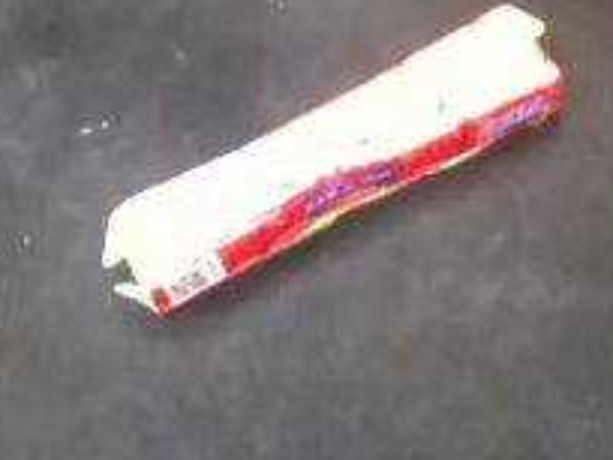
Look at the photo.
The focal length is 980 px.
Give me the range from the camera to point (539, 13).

303 millimeters

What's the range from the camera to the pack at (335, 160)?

271 millimeters

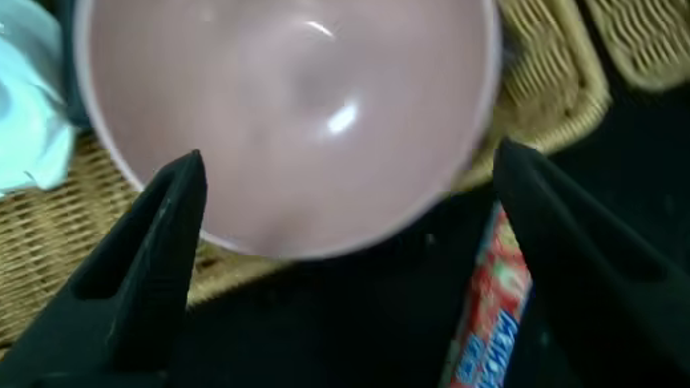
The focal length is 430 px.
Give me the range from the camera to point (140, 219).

92 millimeters

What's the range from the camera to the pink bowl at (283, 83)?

222 millimeters

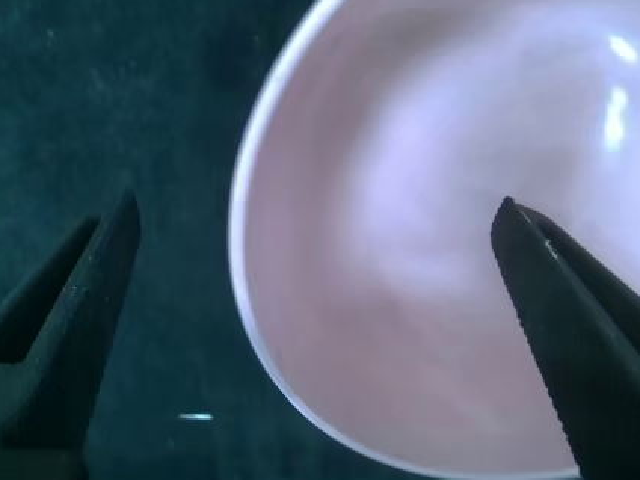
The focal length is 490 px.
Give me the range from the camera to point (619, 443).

83 millimeters

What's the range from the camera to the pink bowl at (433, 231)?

173 millimeters

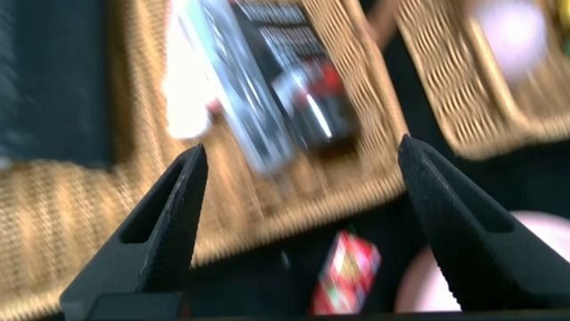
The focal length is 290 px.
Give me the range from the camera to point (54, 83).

175 millimeters

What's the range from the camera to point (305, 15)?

234 millimeters

